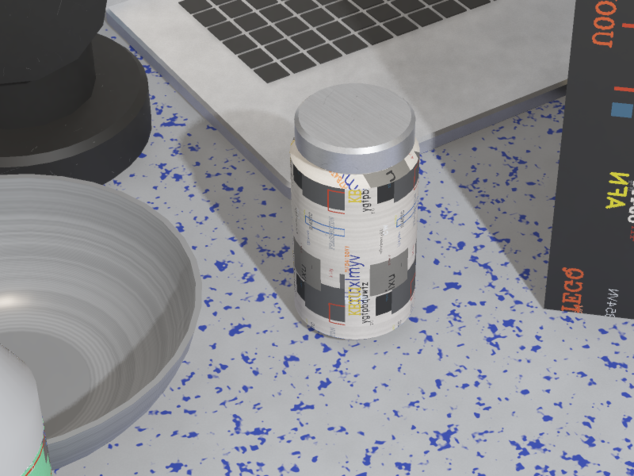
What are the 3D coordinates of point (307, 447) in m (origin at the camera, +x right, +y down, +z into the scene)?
(-0.005, 0.098, 0.739)

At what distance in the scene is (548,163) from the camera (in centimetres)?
90.6

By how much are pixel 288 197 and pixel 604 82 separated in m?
0.224

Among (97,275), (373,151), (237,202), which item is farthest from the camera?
(237,202)

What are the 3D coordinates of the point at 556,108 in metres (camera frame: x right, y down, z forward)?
(0.143, -0.078, 0.949)

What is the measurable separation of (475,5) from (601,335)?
0.299 metres

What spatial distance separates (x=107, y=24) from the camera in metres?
1.028

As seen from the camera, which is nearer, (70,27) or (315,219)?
(315,219)

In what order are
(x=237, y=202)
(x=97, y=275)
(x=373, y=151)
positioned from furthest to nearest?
(x=237, y=202) > (x=97, y=275) > (x=373, y=151)

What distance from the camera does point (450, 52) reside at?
38.40 inches

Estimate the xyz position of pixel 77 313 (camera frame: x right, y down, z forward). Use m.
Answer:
(-0.121, 0.038, 0.800)

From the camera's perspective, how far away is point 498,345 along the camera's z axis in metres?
0.790

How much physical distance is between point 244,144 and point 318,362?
0.572ft

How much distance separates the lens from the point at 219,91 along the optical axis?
0.946 metres

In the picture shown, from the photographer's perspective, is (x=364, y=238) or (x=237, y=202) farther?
(x=237, y=202)

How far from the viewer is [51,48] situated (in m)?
0.831

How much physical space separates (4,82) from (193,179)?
0.404 feet

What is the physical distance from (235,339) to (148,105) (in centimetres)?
18.5

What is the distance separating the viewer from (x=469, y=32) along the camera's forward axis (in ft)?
3.256

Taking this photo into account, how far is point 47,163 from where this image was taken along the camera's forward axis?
2.827 feet

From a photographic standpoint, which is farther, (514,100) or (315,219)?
(514,100)

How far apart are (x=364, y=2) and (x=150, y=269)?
31.0cm

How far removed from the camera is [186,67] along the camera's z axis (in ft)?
3.171
